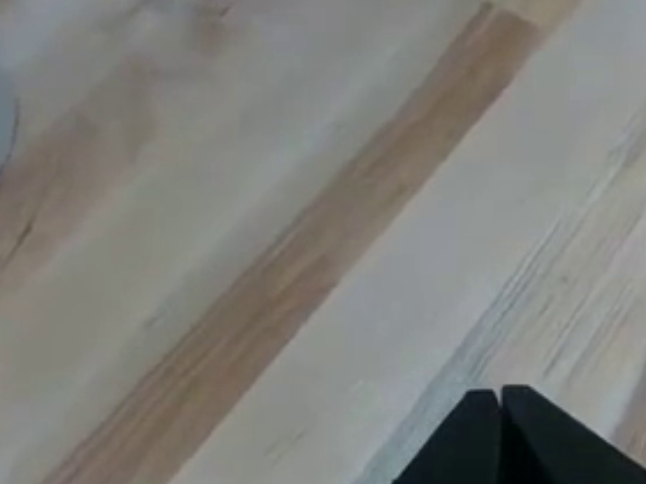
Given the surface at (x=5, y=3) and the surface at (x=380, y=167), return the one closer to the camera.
The surface at (x=380, y=167)
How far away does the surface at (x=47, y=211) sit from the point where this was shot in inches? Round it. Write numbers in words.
Eleven inches
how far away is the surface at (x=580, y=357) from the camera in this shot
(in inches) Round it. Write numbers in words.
Eight inches
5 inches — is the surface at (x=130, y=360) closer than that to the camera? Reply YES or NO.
NO
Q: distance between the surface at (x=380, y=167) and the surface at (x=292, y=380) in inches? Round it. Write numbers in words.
Three inches
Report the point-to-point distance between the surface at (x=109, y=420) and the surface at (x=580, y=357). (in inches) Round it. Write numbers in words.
Six inches
